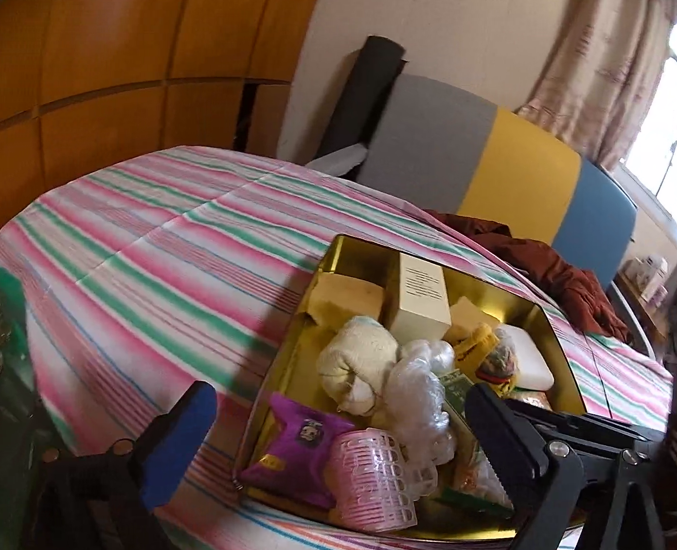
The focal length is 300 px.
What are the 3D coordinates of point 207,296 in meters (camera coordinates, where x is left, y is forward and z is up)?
(0.124, 0.264, -0.019)

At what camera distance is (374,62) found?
0.941m

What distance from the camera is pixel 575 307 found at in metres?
0.414

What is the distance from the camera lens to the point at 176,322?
0.755 ft

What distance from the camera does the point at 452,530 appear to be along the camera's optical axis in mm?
137

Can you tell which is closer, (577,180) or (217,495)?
(217,495)

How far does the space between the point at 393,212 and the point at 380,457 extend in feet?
1.496

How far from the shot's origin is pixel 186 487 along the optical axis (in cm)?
13.0

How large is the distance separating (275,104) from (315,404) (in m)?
1.302

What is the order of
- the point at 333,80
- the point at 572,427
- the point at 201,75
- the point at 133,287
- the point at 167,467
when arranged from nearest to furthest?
the point at 167,467 → the point at 572,427 → the point at 133,287 → the point at 201,75 → the point at 333,80

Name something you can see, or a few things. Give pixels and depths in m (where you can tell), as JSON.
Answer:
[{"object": "pink hair roller", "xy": [376, 473], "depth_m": 0.137}, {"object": "purple pouch", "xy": [300, 444], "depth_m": 0.145}, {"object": "gold tin box", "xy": [337, 255]}, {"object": "striped tablecloth", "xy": [147, 247], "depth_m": 0.296}, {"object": "brown cloth", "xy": [536, 257], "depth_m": 0.493}, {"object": "cream carton", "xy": [422, 303], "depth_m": 0.255}]

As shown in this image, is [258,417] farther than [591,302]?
No

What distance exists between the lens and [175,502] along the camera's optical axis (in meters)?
0.121

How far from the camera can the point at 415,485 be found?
0.143m

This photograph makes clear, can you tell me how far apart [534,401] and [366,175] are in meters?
0.942

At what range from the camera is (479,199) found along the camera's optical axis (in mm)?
932

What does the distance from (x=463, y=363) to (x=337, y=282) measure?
0.139m

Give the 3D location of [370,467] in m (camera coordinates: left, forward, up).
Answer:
(-0.018, 0.139, -0.105)
